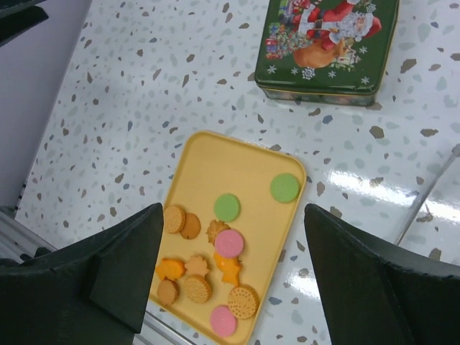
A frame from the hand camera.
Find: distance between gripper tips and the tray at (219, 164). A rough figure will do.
33 centimetres
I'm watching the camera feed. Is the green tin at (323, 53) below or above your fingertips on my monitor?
above
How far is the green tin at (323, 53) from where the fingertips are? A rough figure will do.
31 centimetres
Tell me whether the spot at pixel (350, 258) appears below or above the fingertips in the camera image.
below
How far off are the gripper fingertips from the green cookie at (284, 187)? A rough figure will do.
28 centimetres
